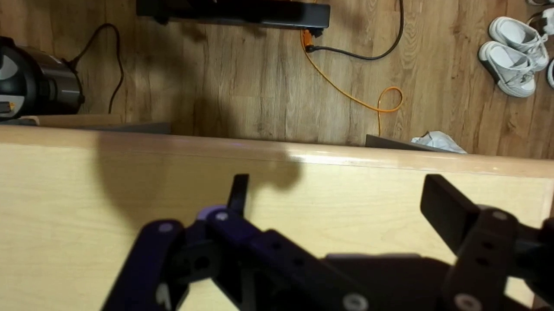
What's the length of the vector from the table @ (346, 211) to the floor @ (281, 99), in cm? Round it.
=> approx. 79 centimeters
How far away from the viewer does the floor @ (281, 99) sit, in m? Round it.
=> approx. 1.21 meters
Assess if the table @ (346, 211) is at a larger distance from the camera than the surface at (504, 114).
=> no
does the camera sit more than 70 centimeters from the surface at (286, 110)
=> yes
